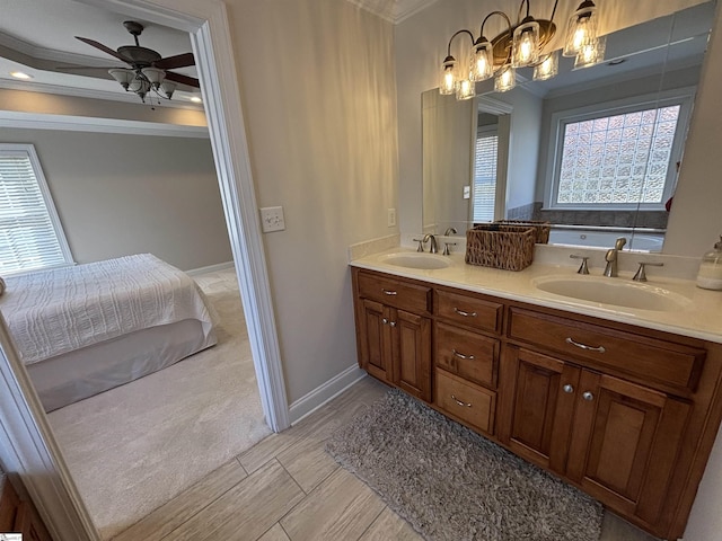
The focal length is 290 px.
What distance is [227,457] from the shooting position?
1564mm

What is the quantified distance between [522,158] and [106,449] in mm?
2847

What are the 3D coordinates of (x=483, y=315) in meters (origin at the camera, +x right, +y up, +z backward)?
(0.55, -0.20, -1.30)

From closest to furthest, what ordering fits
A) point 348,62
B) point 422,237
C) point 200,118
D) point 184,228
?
point 348,62, point 422,237, point 200,118, point 184,228

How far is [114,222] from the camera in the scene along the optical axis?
4.12 m

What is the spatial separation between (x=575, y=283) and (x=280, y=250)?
1453mm

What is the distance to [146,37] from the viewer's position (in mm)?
2314

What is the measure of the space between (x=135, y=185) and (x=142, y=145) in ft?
1.89

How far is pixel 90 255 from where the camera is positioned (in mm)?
4012

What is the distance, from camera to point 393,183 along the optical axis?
2.10 metres

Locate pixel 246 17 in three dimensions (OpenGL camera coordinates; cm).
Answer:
(-50, 110, -126)

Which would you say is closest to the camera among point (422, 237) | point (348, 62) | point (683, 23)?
point (683, 23)

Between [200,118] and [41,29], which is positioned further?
[200,118]

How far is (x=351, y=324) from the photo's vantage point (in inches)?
79.3

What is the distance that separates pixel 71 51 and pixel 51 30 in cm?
43

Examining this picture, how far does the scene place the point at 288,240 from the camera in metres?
1.57

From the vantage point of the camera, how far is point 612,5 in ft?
3.99

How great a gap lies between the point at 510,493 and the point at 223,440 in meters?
1.49

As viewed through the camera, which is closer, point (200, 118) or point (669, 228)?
point (669, 228)

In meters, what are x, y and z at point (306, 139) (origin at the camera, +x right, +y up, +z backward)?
(-0.29, 0.69, -1.54)

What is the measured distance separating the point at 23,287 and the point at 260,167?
8.35 ft

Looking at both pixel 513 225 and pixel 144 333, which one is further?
pixel 144 333

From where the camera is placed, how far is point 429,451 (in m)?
1.51
